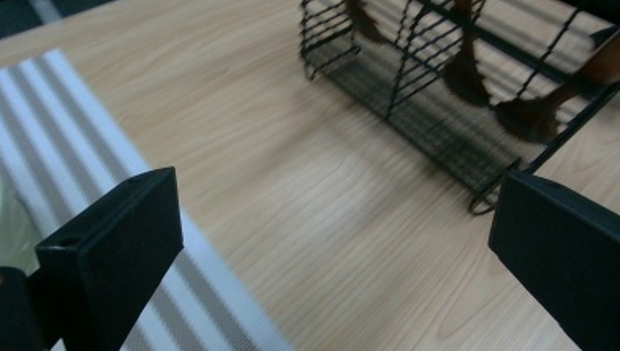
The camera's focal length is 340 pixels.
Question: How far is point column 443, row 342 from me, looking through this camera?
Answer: 20.3 cm

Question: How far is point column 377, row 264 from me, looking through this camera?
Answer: 22.8 cm

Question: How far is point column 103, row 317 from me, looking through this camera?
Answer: 6.1 cm

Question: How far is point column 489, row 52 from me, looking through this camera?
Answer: 36.5 cm

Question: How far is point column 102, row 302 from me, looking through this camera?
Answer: 6.1 cm

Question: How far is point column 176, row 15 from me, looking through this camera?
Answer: 38.3 cm

